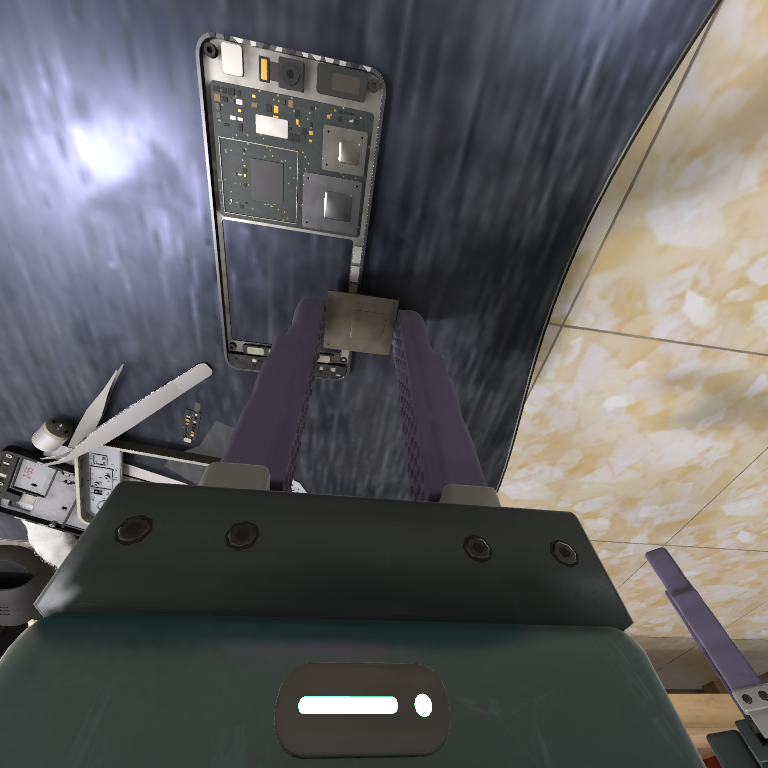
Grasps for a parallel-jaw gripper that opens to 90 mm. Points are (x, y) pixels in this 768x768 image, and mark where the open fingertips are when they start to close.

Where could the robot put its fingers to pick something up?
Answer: [[106, 393], [155, 430]]

